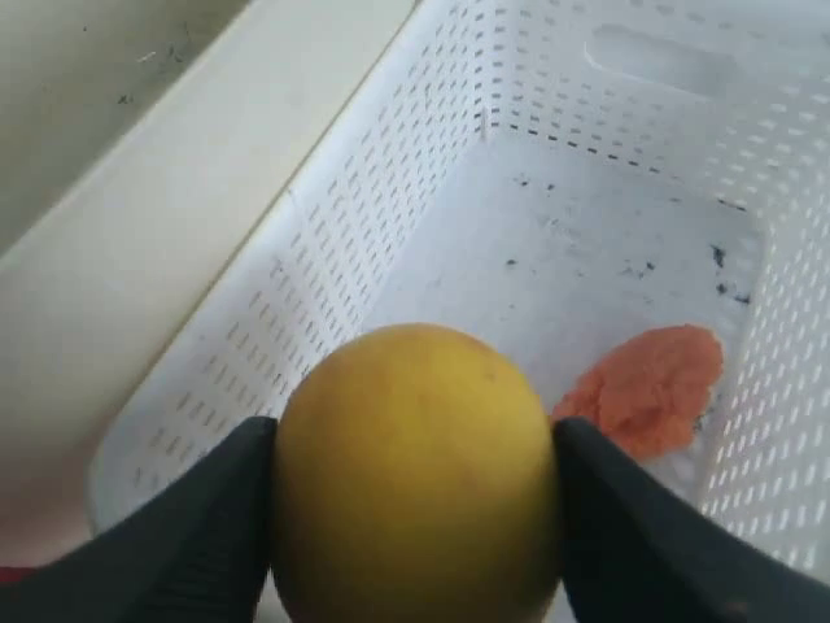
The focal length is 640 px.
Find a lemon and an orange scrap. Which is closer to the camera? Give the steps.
Lemon: pixel (415, 430), depth ~ 9.2 cm
Orange scrap: pixel (642, 391), depth ~ 19.1 cm
Compare the depths: 9.2 < 19.1
Closer: lemon
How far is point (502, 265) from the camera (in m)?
0.250
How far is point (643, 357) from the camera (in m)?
0.200
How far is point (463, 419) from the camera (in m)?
0.093
